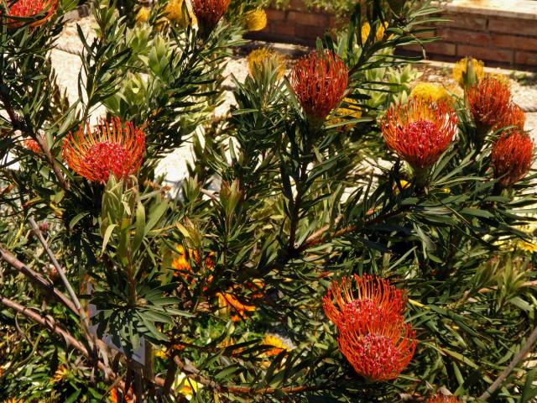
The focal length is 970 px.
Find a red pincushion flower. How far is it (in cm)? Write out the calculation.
Pixel: (362, 301)
Endpoints: (323, 306), (406, 298)
Size in the image = √((406 - 323)² + (306 - 298)²) = 83 px
Physical size ≈ 9.3 cm
Depth = focal length × physical size / size in the image = 970 × 9.3 / 83 = 108.7 cm
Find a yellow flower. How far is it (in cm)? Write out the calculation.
Pixel: (430, 92)
Endpoints: (412, 90), (449, 95)
Size in the image = √((449 - 412)² + (95 - 90)²) = 37 px
Physical size ≈ 6.3 cm
Depth = focal length × physical size / size in the image = 970 × 6.3 / 37 = 165.2 cm
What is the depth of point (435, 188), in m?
1.099
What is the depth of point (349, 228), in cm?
113.0
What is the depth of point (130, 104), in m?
1.265
